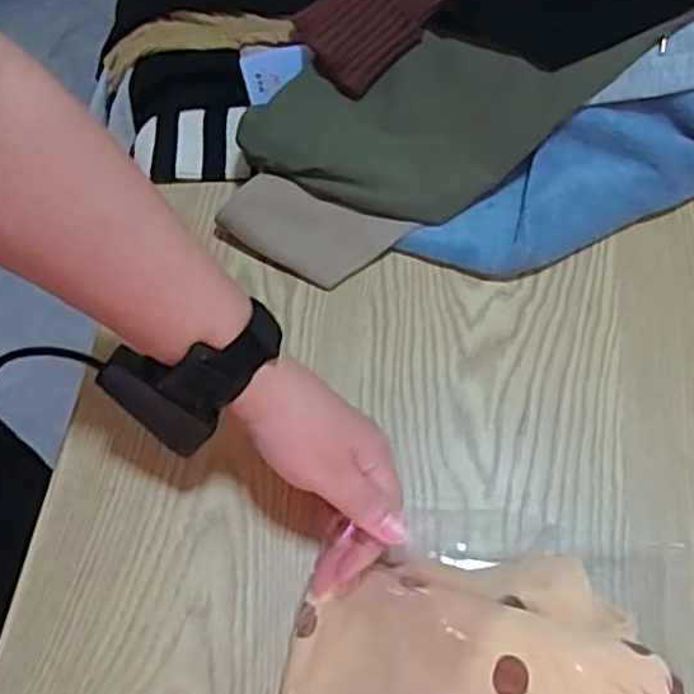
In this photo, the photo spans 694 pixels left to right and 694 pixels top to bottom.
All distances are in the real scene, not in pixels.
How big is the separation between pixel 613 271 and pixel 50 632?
429mm

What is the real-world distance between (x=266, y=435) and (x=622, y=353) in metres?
0.263

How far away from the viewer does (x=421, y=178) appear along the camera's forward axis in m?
0.550

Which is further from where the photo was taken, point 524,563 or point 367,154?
point 367,154

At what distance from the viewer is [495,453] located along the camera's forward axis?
1.629 ft

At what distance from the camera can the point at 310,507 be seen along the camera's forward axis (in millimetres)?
486

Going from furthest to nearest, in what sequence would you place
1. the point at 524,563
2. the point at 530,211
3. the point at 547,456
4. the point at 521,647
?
the point at 530,211, the point at 547,456, the point at 524,563, the point at 521,647

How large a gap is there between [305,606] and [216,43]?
1.366 ft

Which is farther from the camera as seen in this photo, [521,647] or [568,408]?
[568,408]

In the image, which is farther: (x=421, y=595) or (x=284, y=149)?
(x=284, y=149)

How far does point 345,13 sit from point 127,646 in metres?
0.439

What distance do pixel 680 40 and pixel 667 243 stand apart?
0.150 m

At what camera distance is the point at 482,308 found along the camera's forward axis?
1.772ft

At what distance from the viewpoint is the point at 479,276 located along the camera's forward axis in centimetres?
54.6

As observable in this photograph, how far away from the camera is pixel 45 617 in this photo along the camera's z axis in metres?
0.468

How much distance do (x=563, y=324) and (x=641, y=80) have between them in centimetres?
18.8

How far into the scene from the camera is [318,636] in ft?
1.417

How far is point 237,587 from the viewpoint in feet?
1.540

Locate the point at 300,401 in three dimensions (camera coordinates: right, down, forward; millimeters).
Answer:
(-24, 27, 409)

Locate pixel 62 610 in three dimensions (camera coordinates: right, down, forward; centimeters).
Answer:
(-16.2, 14.8, 47.0)

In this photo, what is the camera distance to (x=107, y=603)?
1.543ft

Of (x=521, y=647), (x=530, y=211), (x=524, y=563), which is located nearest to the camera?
(x=521, y=647)

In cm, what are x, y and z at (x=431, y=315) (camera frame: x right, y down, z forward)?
(6.0, -2.3, 53.9)
